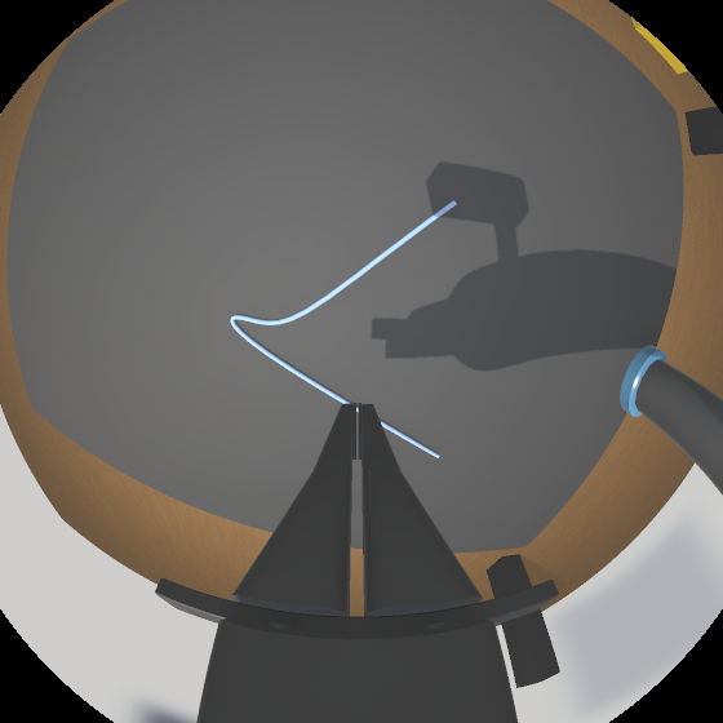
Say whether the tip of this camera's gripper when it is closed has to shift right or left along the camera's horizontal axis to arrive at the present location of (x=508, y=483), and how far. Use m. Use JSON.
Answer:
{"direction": "right", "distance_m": 0.172}

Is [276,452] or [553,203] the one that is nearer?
[553,203]

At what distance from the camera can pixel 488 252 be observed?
17.5 centimetres

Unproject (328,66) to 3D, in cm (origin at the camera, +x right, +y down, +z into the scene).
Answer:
(-2.5, -22.5, 11.9)

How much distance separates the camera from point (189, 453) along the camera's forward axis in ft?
0.831

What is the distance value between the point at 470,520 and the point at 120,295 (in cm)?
47.1

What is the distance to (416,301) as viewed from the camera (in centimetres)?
19.1

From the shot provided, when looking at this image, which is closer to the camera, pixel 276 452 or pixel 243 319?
pixel 243 319

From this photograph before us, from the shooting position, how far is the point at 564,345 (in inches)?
7.88

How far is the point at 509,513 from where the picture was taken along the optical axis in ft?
0.942

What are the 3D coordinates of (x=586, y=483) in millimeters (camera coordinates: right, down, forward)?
(1394, 755, 1159)

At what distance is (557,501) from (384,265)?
39.3cm

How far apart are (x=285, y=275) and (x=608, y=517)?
289.0cm

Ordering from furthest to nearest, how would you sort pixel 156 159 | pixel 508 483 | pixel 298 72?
pixel 508 483 → pixel 156 159 → pixel 298 72

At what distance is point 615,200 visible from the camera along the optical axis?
0.473 feet

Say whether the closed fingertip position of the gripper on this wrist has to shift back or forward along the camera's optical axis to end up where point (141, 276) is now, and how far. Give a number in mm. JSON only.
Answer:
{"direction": "forward", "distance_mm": 43}

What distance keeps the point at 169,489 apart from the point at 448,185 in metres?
0.465

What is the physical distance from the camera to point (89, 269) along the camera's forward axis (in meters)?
0.173

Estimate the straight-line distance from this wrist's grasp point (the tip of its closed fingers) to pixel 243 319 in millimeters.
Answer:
120

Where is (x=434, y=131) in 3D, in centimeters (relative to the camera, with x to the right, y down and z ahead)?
(5.2, -16.5, 14.1)

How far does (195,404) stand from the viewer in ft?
0.747

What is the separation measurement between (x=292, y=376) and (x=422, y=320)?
11.1 centimetres

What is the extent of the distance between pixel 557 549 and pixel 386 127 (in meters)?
2.752

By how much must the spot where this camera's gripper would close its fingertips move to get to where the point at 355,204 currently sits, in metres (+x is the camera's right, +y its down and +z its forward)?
(-0.002, -0.135, 0.027)

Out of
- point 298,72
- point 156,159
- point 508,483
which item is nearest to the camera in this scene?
point 298,72

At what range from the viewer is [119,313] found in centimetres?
19.3

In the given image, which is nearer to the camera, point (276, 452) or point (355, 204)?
point (355, 204)
